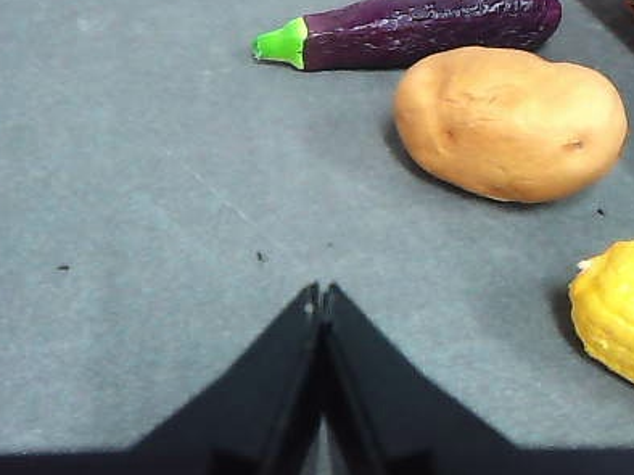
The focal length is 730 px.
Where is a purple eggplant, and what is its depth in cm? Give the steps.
Pixel: (382, 31)
Edge pixels: (252, 48), (560, 6)
Apparent size = √((560 − 252)² + (48 − 6)²) = 311 px
True size ≈ 17.1 cm
Distance from the camera = focal length × true size ÷ apparent size = 730 × 17.1 ÷ 311 = 40.1 cm
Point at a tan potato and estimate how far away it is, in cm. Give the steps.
Pixel: (514, 126)
Edge pixels: (395, 95), (620, 154)
Apparent size = √((620 − 395)² + (154 − 95)²) = 233 px
True size ≈ 9.2 cm
Distance from the camera = focal length × true size ÷ apparent size = 730 × 9.2 ÷ 233 = 28.8 cm
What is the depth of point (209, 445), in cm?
7.9
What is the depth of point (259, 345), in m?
0.10
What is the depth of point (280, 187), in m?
0.32
